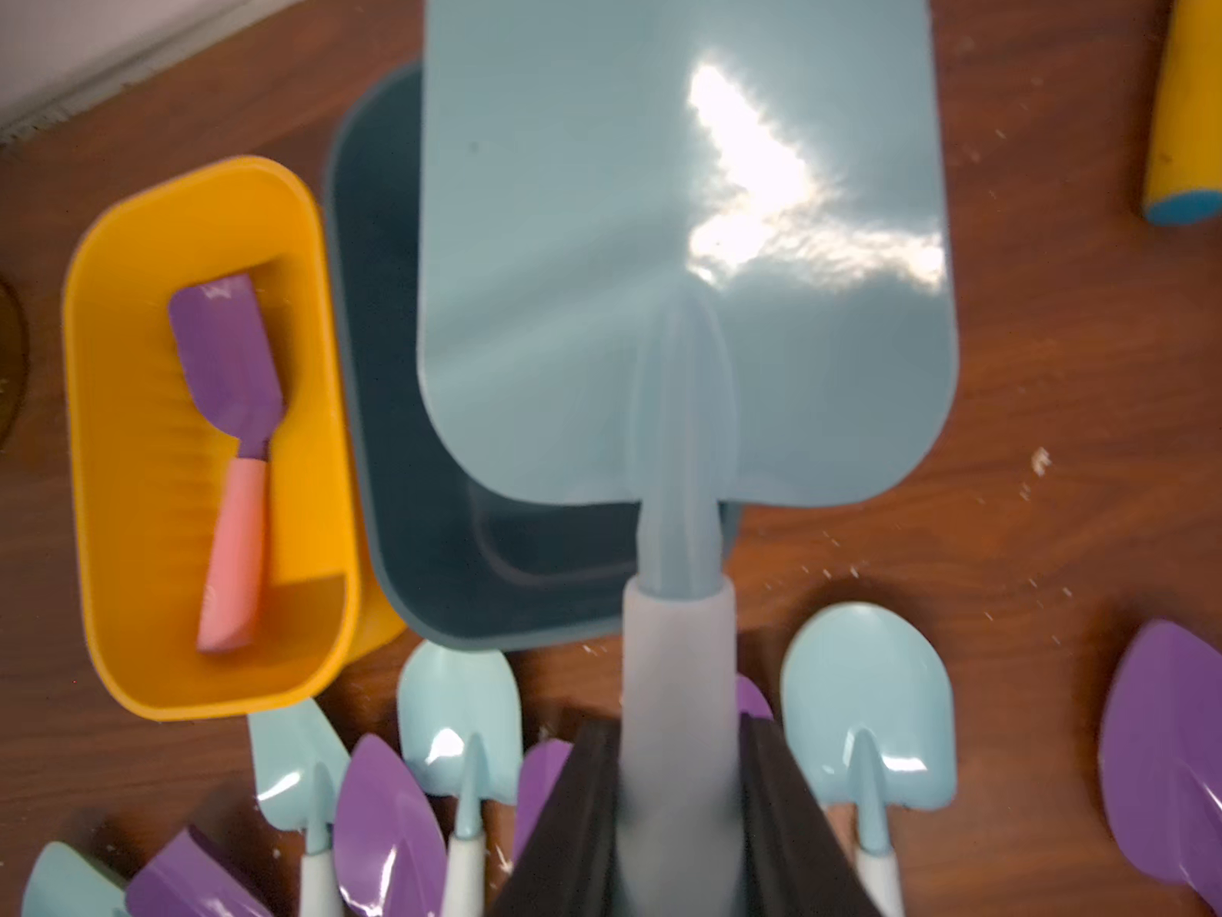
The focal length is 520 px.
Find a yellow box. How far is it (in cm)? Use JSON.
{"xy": [229, 219], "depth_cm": 29.1}
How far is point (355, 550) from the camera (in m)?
0.232
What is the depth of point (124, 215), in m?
0.271
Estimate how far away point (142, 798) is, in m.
0.322
